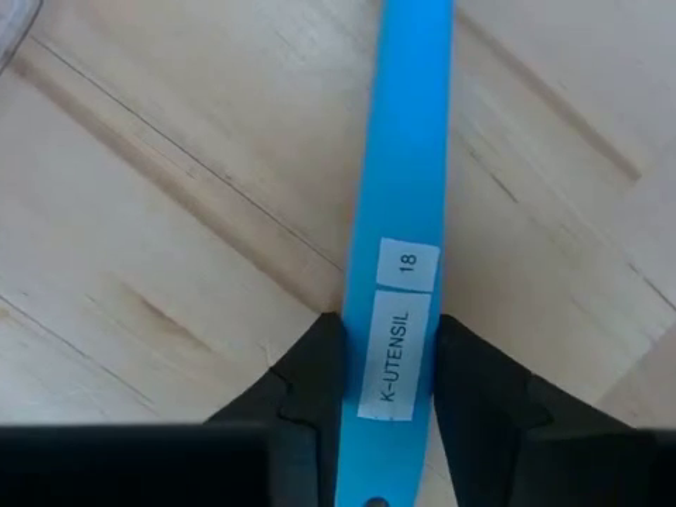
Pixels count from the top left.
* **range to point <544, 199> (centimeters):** 10.5
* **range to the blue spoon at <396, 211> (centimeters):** 9.4
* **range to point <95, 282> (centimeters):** 11.3
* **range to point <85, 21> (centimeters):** 10.3
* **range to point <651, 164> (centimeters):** 10.3
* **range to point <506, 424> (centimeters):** 6.1
